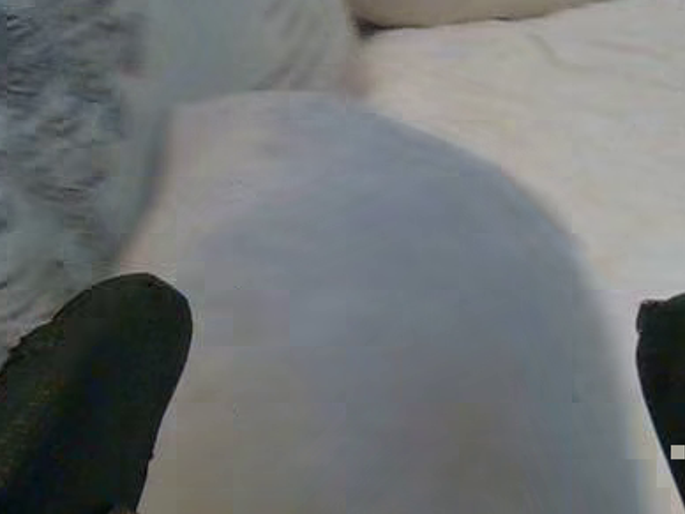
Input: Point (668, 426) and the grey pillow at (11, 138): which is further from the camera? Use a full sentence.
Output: In terms of distance to the camera, between point (668, 426) and the grey pillow at (11, 138) the larger belongs to the grey pillow at (11, 138).
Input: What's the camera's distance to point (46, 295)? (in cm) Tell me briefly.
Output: The camera sees point (46, 295) at a depth of 27.8 centimeters.
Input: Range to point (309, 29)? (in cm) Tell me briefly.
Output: The distance from the camera to point (309, 29) is 67.4 centimeters.
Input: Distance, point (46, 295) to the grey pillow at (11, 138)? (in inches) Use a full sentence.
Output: Measured in 3D, the distance from point (46, 295) to the grey pillow at (11, 138) is 2.5 inches.
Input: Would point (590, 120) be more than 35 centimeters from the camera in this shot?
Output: Yes.
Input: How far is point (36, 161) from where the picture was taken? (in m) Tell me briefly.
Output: Point (36, 161) sits 0.293 meters from the camera.
